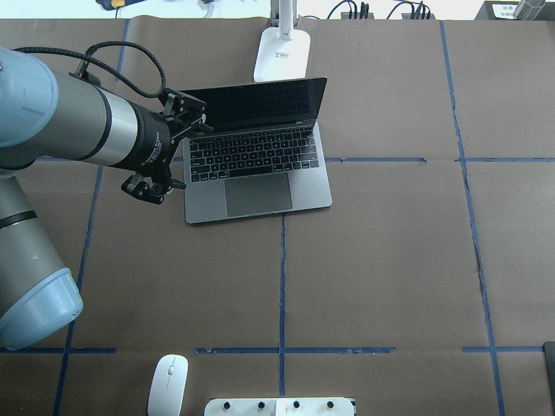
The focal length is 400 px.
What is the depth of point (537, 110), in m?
0.947
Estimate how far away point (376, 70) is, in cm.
98.2
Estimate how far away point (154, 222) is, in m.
0.847
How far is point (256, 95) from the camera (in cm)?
90.8
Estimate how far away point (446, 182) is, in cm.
88.6
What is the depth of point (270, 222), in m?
0.848
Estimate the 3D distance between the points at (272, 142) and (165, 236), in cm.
30.4
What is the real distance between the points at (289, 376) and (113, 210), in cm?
49.4
